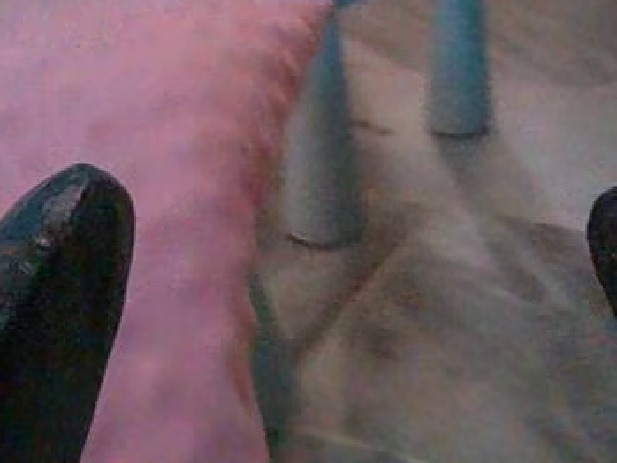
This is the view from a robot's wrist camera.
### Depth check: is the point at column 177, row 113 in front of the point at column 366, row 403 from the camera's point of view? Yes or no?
yes

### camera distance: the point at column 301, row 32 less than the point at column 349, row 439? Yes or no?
yes

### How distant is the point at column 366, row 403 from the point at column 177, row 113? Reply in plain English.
47.6 centimeters or so.

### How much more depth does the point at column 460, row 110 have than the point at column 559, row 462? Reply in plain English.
Looks like 31.5 centimeters.

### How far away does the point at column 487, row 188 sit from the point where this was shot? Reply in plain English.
Approximately 85.5 centimeters.

